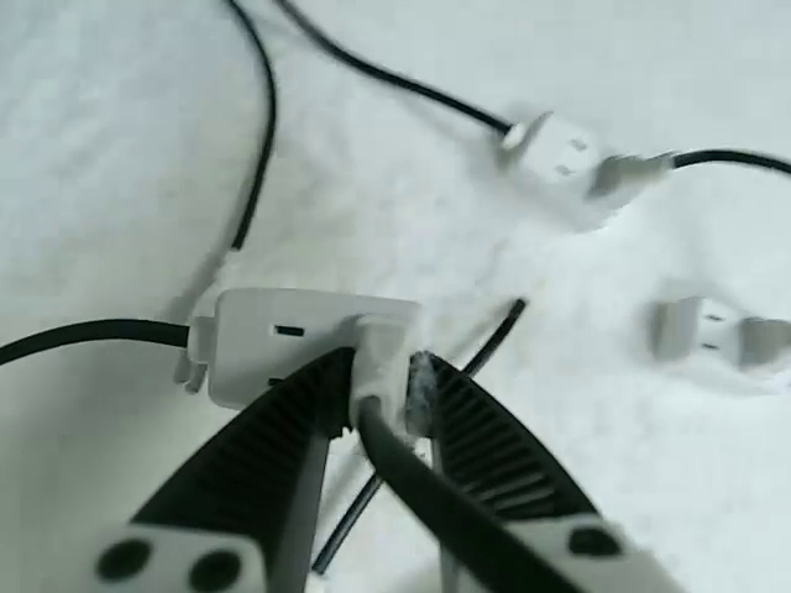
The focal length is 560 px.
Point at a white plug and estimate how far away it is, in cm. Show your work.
Position in the image: (586, 182)
Endpoints: (502, 147), (634, 195)
Apparent span = √((634 - 502)² + (195 - 147)²) = 140 px
True span ≈ 5.5 cm
Depth = focal length × true span / apparent span = 560 × 5.5 / 140 = 22.0 cm
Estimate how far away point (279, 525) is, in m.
0.082
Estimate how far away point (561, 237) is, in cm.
23.7
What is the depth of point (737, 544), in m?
0.223
